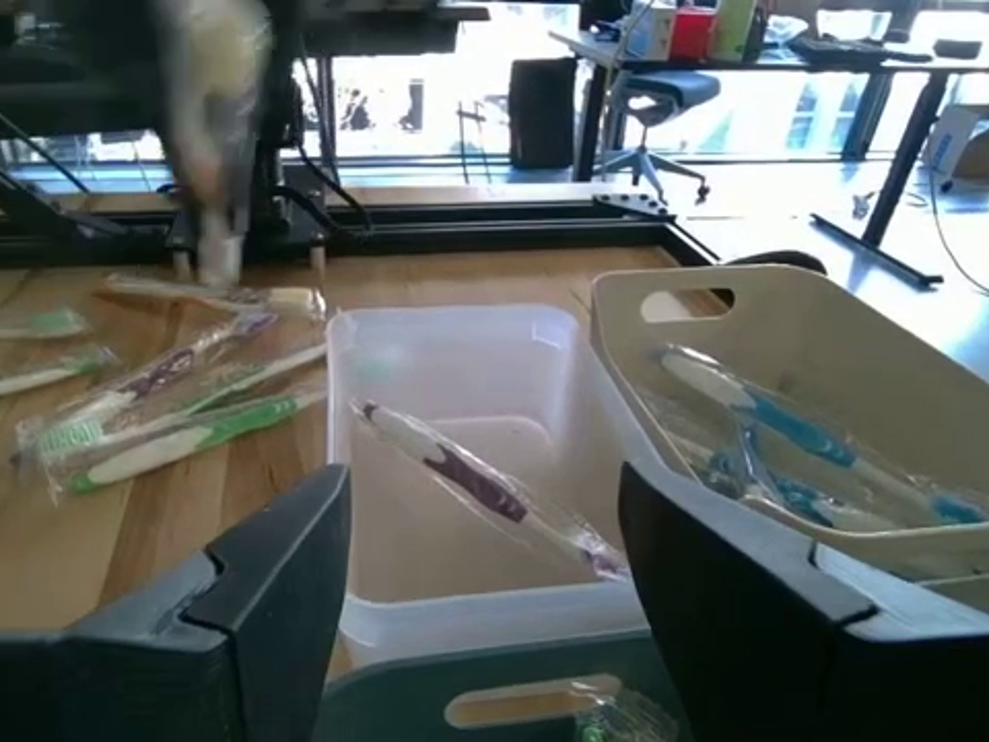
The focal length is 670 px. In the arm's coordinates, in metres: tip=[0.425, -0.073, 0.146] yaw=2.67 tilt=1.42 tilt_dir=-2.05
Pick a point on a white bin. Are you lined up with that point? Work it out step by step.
White bin: pixel (476, 367)
Where the gripper would land if lowered straight down: below the image
Gap right in the image ~ 0.014 m
Gap up in the image ~ 0.230 m
Image right, in the arm's axes = (cos(yaw), sin(yaw)) = (cos(2.67), sin(2.67)) = (-0.891, 0.454)
Image up, in the arm's axes = (-sin(yaw), cos(yaw)) = (-0.454, -0.891)
Move = gap right * image right + gap up * image up = 0.014 * (-0.891, 0.454) + 0.230 * (-0.454, -0.891) = (-0.117, -0.199) m
Goal = tip + move = (0.425, -0.073) + (-0.117, -0.199) = (0.308, -0.272) m
Length of the move = sqrt((-0.117)**2 + (-0.199)**2) = 0.231 m
Lined up (within 0.02 m)? 0.231 >= 0.02, so no
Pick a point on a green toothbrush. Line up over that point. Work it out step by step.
Green toothbrush: pixel (79, 363)
Where the gripper would land if lowered straight down: below the image
Gap right in the image ~ -0.225 m
Gap up in the image ~ 0.268 m
Image right, in the arm's axes = (cos(yaw), sin(yaw)) = (cos(2.67), sin(2.67)) = (-0.891, 0.454)
Image up, in the arm's axes = (-sin(yaw), cos(yaw)) = (-0.454, -0.891)
Move = gap right * image right + gap up * image up = -0.225 * (-0.891, 0.454) + 0.268 * (-0.454, -0.891) = (0.079, -0.341) m
Goal = tip + move = (0.425, -0.073) + (0.079, -0.341) = (0.504, -0.414) m
Length of the move = sqrt(0.079**2 + (-0.341)**2) = 0.350 m
Lined up to begin with (within 0.02 m)? 0.350 >= 0.02, so no
